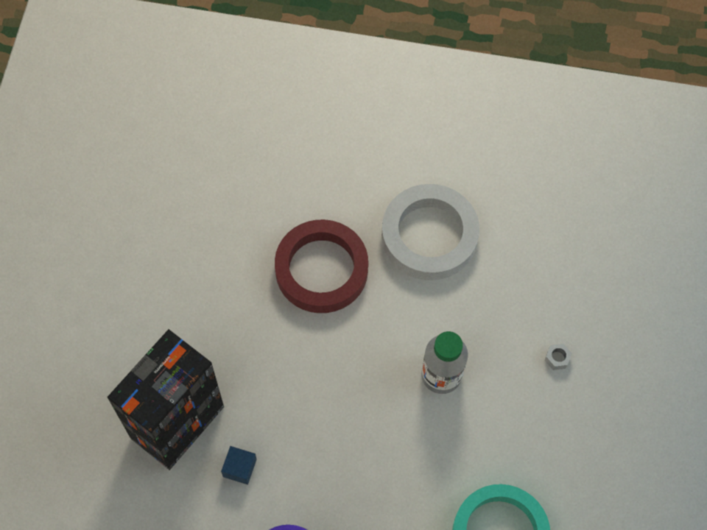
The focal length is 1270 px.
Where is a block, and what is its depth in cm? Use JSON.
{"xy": [238, 465], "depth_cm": 136.6}
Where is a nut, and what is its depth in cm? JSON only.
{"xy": [560, 350], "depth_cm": 144.1}
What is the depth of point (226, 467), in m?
1.366
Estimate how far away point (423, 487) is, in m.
1.385
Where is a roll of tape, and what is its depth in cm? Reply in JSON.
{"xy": [316, 234], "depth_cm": 148.2}
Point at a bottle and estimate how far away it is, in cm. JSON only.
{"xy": [444, 363], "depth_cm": 135.3}
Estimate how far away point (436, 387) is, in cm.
141.0
